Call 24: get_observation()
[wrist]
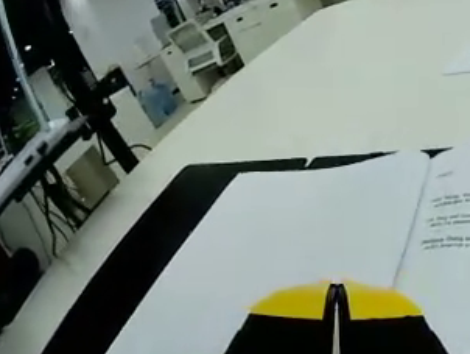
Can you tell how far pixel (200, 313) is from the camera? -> Around 19.5 cm.
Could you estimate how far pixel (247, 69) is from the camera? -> Somewhere near 65.2 cm.
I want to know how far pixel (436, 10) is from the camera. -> Roughly 40.6 cm.
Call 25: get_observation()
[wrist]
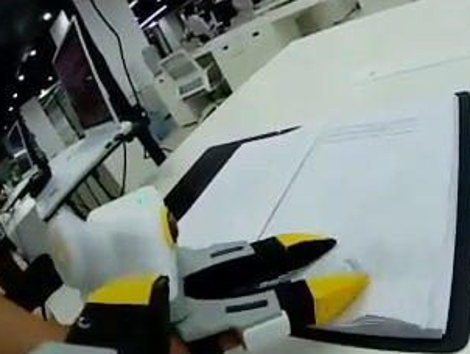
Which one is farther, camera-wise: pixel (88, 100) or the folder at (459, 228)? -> The more distant is pixel (88, 100).
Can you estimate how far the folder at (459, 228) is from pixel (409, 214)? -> Approximately 4.3 cm.
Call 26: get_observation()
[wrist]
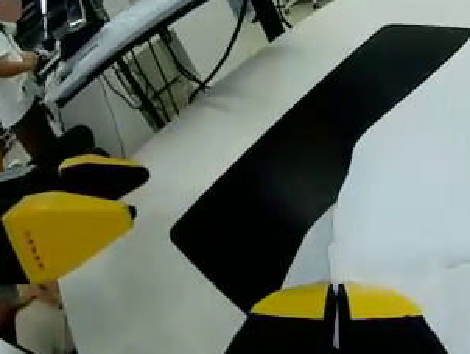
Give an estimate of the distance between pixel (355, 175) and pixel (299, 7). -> Approximately 328.1 cm.
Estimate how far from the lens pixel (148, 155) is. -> Looks like 35.9 cm.
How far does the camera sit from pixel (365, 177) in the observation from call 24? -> It's about 20.1 cm away.
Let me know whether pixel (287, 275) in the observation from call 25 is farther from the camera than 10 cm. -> Yes.
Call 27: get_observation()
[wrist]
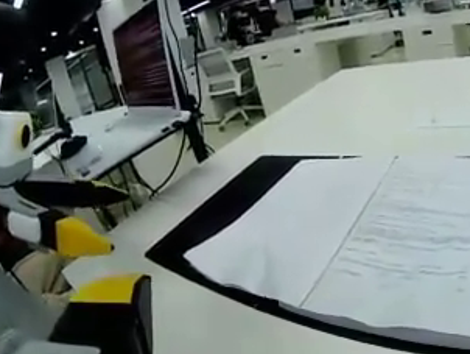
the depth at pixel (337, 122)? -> It's roughly 70.1 cm from the lens.
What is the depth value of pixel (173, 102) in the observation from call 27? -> Somewhere near 62.9 cm.
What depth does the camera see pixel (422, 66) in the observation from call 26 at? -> 23.2 cm or so.
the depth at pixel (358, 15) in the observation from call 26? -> Maybe 37.7 cm.
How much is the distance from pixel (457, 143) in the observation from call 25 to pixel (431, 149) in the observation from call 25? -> It's about 2.6 cm.
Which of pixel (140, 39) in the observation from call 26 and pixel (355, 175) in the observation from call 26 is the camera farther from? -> Farther: pixel (140, 39) in the observation from call 26
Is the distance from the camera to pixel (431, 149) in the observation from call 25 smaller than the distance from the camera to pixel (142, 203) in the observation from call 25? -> No.
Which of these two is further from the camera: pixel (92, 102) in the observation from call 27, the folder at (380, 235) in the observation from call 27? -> I think pixel (92, 102) in the observation from call 27.
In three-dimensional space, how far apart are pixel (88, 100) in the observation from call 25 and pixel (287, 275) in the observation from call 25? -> Roughly 62.4 cm.
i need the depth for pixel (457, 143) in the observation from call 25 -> Depth: 26.1 cm.
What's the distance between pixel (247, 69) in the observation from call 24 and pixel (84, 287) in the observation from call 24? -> That's roughly 51.4 cm.
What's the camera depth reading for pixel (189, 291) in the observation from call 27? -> Somewhere near 38.5 cm.
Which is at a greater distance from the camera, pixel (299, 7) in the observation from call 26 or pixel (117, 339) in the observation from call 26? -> I'd go with pixel (299, 7) in the observation from call 26.
